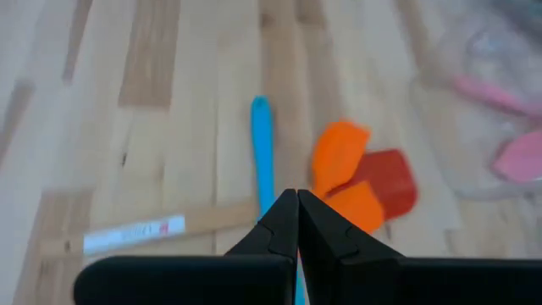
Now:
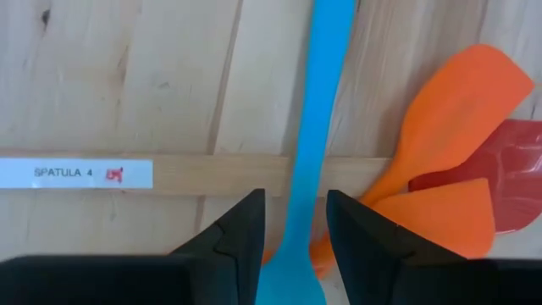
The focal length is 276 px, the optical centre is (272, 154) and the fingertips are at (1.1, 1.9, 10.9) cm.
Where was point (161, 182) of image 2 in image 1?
[190, 225]
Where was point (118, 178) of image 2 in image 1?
[165, 228]
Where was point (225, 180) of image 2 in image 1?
[226, 216]
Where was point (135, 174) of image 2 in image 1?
[175, 224]
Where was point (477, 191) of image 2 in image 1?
[364, 187]
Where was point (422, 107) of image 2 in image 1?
[319, 154]
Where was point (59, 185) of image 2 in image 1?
[134, 239]
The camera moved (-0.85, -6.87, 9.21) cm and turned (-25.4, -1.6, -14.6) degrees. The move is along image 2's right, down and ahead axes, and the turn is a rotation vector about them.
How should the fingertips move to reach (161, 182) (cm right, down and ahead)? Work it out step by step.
In image 1: (190, 225)
Lens distortion: small
With the camera's turn undone = (190, 225) rotated by (25.4, 1.6, 14.6) degrees = (199, 80)
Shift in y = 80 − 182 = -102 px
Pixels from centre = 80 − 154 = -74 px
Depth = (focal length × move down − pixels from centre × move ahead) ÷ shift = (276 × (-6.87) − (-74) × 9.21) ÷ (-102) = (-1896.12 − (-681.54)) ÷ (-102) = -1214.58 ÷ (-102) = 11.9 cm
Right of the camera = (x − centre x) × depth ÷ focal length = (161 − 272) × 11.9 ÷ 276 = -4.8 cm
Down from the camera = (y − centre y) × depth ÷ focal length = (182 − 154) × 11.9 ÷ 276 = 1.2 cm
Offset = (right, down, depth) − fingertips = (-4.8, 1.2, 11.9) − (1.1, 1.9, 10.9) = (-5.9, -0.7, 1.0) cm
Between the fingers? no
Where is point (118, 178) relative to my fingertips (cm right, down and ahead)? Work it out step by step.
In image 1: (165, 228)
Lens distortion: small
With the camera's turn undone = (165, 228) rotated by (25.4, 1.6, 14.6) degrees = (174, 76)
Shift in y = 76 − 178 = -102 px
Pixels from centre = 76 − 154 = -78 px
Depth = (focal length × move down − pixels from centre × move ahead) ÷ shift = (276 × (-6.87) − (-78) × 9.21) ÷ (-102) = (-1896.12 − (-718.38)) ÷ (-102) = -1177.74 ÷ (-102) = 11.5 cm
Right of the camera = (x − centre x) × depth ÷ focal length = (118 − 272) × 11.5 ÷ 276 = -6.4 cm
Down from the camera = (y − centre y) × depth ÷ focal length = (178 − 154) × 11.5 ÷ 276 = 1.0 cm
Offset = (right, down, depth) − fingertips = (-6.4, 1.0, 11.5) − (1.1, 1.9, 10.9) = (-7.5, -0.9, 0.6) cm
Between the fingers? no
